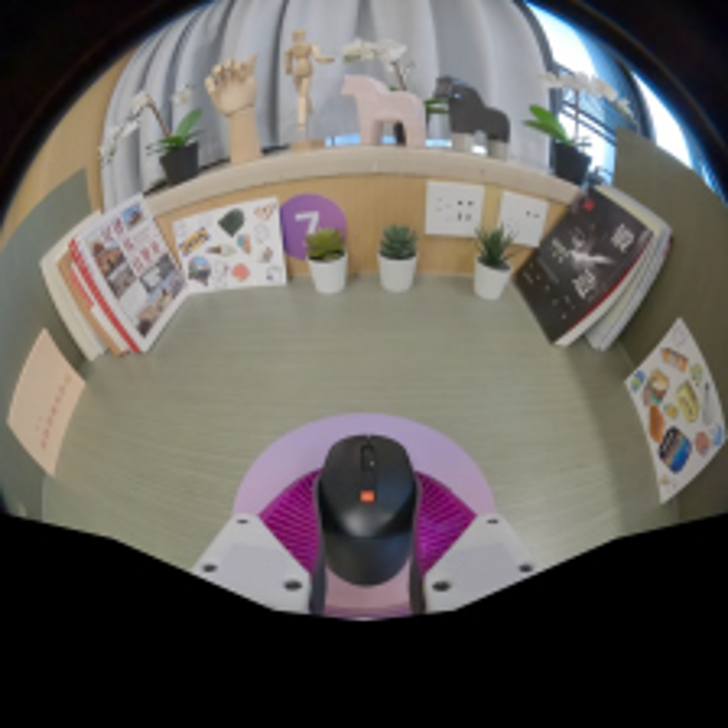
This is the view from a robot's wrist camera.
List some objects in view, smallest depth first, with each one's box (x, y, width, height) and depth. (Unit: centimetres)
1. purple round mat: [260, 471, 214, 104], 9.9 cm
2. purple round mat: [234, 413, 260, 101], 25.7 cm
3. small potted succulent: [474, 224, 40, 75], 37.8 cm
4. small potted succulent: [377, 224, 39, 68], 38.0 cm
5. small potted succulent: [306, 228, 42, 64], 40.2 cm
6. sticker sheet: [172, 198, 114, 94], 41.1 cm

